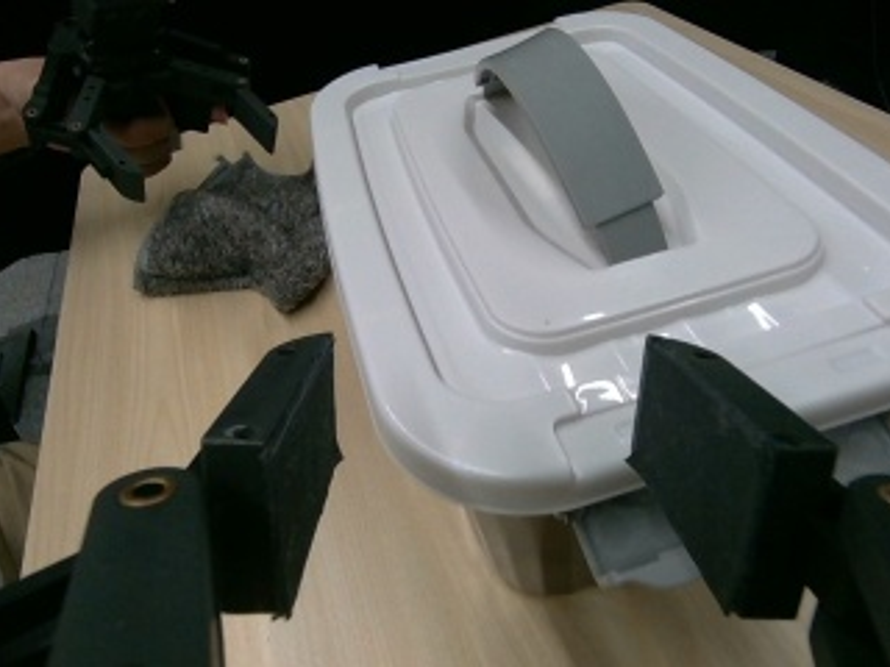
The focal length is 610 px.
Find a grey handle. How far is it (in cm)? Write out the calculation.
Position in the image: (543, 73)
Endpoints: (516, 48), (667, 247)
Apparent span = √((667 − 516)² + (247 − 48)²) = 250 px
Actual span ≈ 7.6 cm
Depth = focal length × actual span ÷ apparent span = 610 × 7.6 ÷ 250 = 18.5 cm
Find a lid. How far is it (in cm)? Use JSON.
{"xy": [807, 268], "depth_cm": 16.0}
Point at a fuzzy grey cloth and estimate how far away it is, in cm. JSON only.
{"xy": [237, 237], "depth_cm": 38.9}
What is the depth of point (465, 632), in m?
0.234
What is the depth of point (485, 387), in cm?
15.3
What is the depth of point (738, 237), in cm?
17.0
